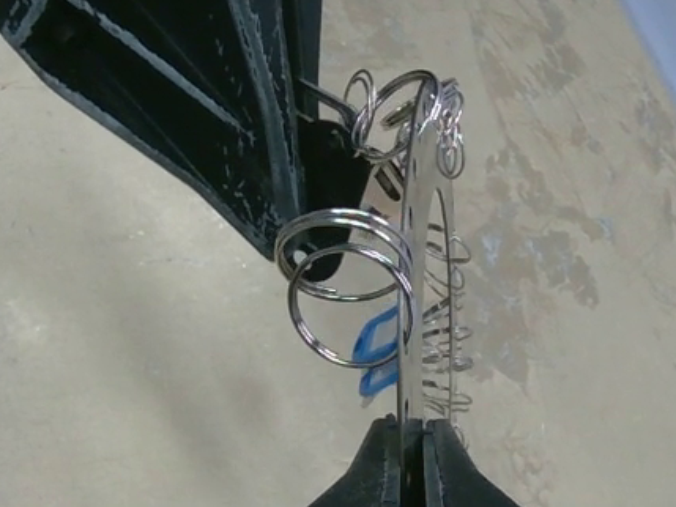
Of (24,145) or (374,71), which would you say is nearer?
(24,145)

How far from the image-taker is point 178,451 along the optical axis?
34.5 centimetres

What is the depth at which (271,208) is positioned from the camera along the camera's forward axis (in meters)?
0.18

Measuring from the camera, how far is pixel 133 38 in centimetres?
16.4

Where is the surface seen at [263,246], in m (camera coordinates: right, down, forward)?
(-0.019, -0.002, 0.184)

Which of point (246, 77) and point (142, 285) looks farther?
point (142, 285)

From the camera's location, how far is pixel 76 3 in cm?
16.1

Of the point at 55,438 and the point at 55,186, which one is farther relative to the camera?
the point at 55,186

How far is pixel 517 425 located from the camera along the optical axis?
0.41m

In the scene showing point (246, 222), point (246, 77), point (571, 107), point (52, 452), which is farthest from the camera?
point (571, 107)

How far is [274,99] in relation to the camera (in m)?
0.16

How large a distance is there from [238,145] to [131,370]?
0.21m

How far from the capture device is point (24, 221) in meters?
0.36

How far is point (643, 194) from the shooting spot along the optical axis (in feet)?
1.66

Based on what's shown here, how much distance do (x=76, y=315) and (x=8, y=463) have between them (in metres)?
0.07

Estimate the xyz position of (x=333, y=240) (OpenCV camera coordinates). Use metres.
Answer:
(-0.001, -0.003, 0.180)

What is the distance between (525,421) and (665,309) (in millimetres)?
155

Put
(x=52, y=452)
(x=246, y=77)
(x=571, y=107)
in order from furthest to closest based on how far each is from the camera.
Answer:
(x=571, y=107) → (x=52, y=452) → (x=246, y=77)

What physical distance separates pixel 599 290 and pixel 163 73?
377 millimetres

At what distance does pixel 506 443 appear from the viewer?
402 millimetres

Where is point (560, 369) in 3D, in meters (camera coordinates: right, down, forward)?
(0.146, 0.076, 0.432)

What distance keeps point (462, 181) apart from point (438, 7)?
0.14m
